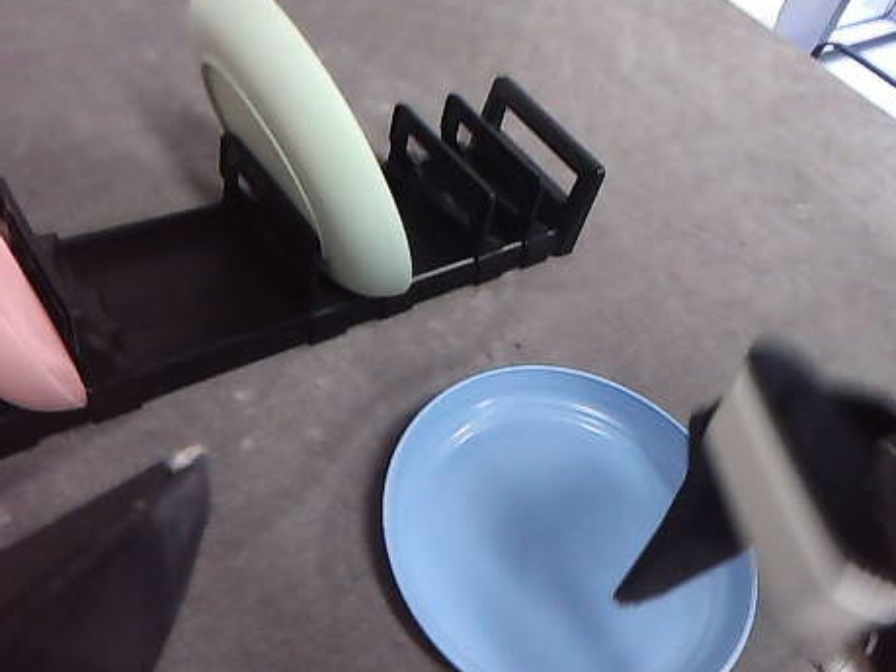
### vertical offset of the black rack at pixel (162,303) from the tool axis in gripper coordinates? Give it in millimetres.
131 down

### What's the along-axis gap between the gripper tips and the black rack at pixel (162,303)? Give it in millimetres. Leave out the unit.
359

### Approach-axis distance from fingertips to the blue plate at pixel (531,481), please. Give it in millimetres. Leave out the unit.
312

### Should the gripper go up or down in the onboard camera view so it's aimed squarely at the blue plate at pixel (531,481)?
down

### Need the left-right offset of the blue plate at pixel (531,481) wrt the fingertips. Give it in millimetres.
8 to the left

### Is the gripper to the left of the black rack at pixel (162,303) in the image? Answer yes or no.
no

